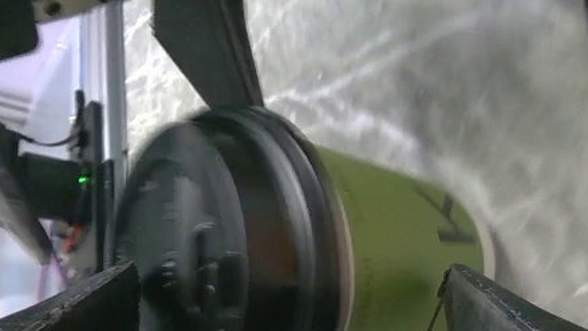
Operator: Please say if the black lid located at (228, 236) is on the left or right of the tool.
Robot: left
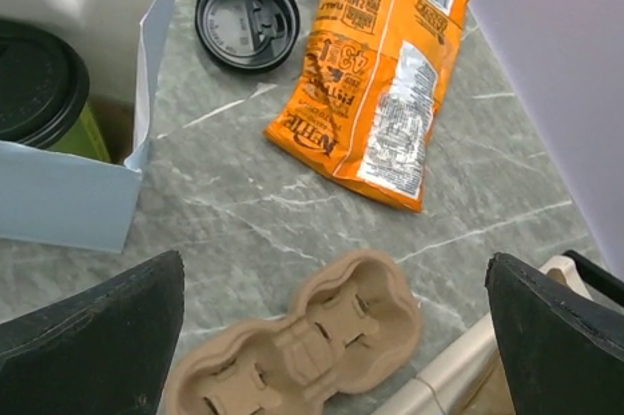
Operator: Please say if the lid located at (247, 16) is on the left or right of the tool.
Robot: left
